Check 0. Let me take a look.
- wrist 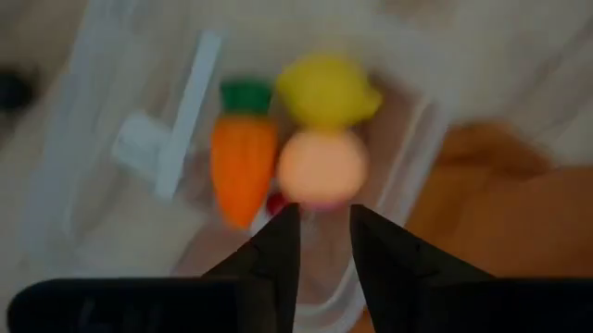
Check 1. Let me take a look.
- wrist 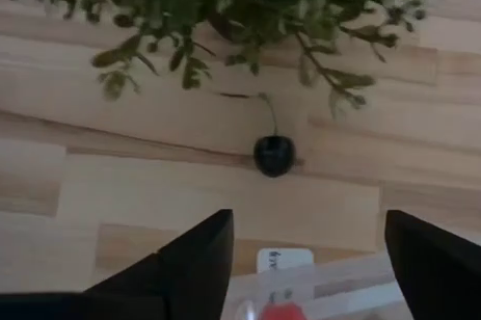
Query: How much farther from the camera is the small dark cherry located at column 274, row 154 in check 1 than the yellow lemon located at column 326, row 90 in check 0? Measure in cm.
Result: 3.5 centimeters
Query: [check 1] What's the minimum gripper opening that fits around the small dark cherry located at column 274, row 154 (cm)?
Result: around 2.5 centimeters
